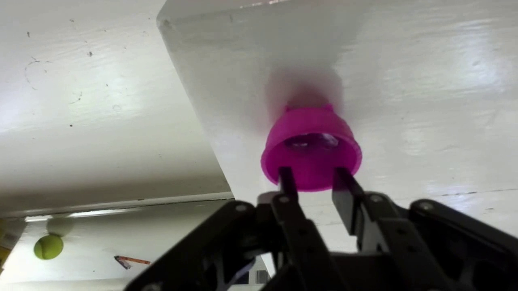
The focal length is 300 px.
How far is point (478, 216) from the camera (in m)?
0.28
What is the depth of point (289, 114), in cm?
17.6
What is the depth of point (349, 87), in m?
0.18
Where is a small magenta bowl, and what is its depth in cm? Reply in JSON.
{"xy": [310, 121], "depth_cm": 16.5}
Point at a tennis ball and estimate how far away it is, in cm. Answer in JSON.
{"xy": [49, 246], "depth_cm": 76.5}
